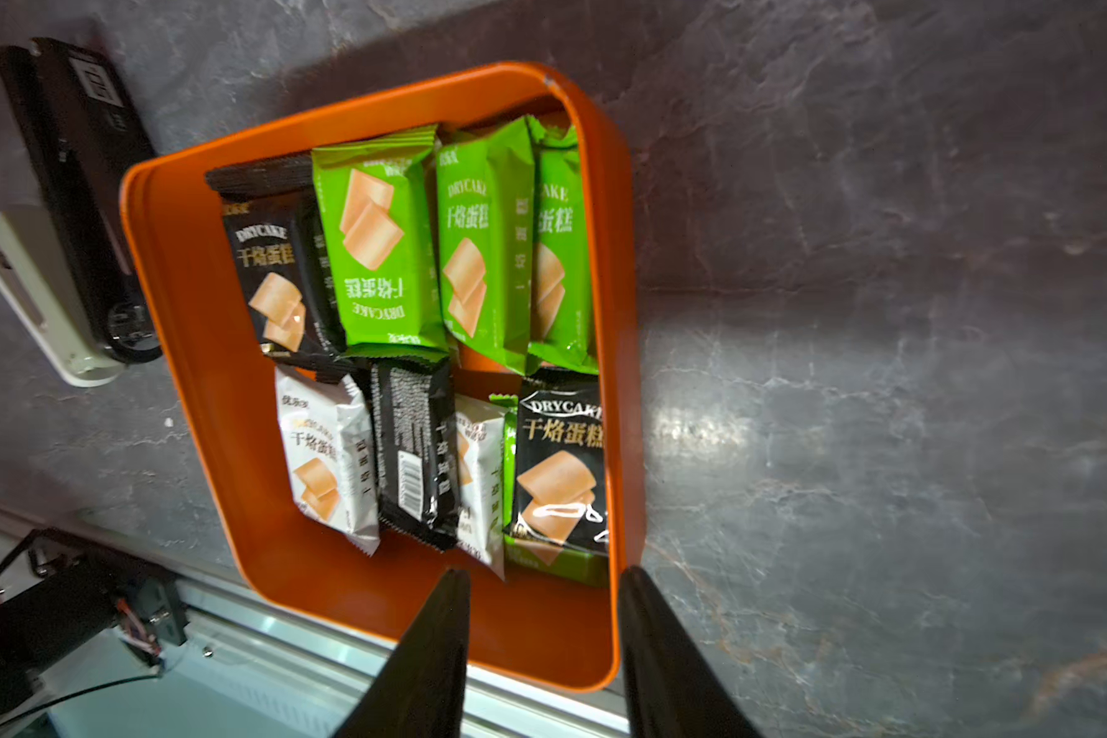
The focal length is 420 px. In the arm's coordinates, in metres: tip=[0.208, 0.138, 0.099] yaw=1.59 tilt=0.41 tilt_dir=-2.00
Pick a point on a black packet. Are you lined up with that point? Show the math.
Black packet: at (410, 389)
Going straight down, the gripper lands at: (602, 459)
Gap right in the picture ≈ -0.080 m
Gap up in the picture ≈ 0.015 m
Picture right, in the arm's axes = (cos(yaw), sin(yaw)) = (cos(1.59), sin(1.59)) = (-0.019, 1.000)
Picture up, in the arm's axes = (-sin(yaw), cos(yaw)) = (-1.000, -0.019)
Move = gap right × picture right + gap up × picture up = -0.080 × (-0.019, 1.000) + 0.015 × (-1.000, -0.019) = (-0.013, -0.080) m
Target = tip + move = (0.208, 0.138) + (-0.013, -0.080) = (0.195, 0.058) m
Distance to move = √((-0.013)² + (-0.080)²) = 0.081 m
Lined up (within 0.02 m)? 0.081 ≥ 0.02, so no
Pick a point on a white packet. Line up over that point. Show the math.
White packet: at (323, 415)
Going straight down, the gripper lands at: (602, 459)
Gap right in the picture ≈ -0.125 m
Gap up in the picture ≈ -0.003 m
Picture right, in the arm's axes = (cos(yaw), sin(yaw)) = (cos(1.59), sin(1.59)) = (-0.019, 1.000)
Picture up, in the arm's axes = (-sin(yaw), cos(yaw)) = (-1.000, -0.019)
Move = gap right × picture right + gap up × picture up = -0.125 × (-0.019, 1.000) + (-0.003) × (-1.000, -0.019) = (0.005, -0.125) m
Target = tip + move = (0.208, 0.138) + (0.005, -0.125) = (0.213, 0.013) m
Distance to move = √(0.005² + (-0.125)²) = 0.125 m
Lined up before moving (within 0.02 m)? 0.125 ≥ 0.02, so no
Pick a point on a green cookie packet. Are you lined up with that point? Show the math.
Green cookie packet: at (564, 308)
Going straight down, the gripper lands at: (602, 459)
Gap right in the picture ≈ -0.017 m
Gap up in the picture ≈ 0.049 m
Picture right, in the arm's axes = (cos(yaw), sin(yaw)) = (cos(1.59), sin(1.59)) = (-0.019, 1.000)
Picture up, in the arm's axes = (-sin(yaw), cos(yaw)) = (-1.000, -0.019)
Move = gap right × picture right + gap up × picture up = -0.017 × (-0.019, 1.000) + 0.049 × (-1.000, -0.019) = (-0.049, -0.018) m
Target = tip + move = (0.208, 0.138) + (-0.049, -0.018) = (0.159, 0.120) m
Distance to move = √((-0.049)² + (-0.018)²) = 0.052 m
Lined up (within 0.02 m)? 0.052 ≥ 0.02, so no
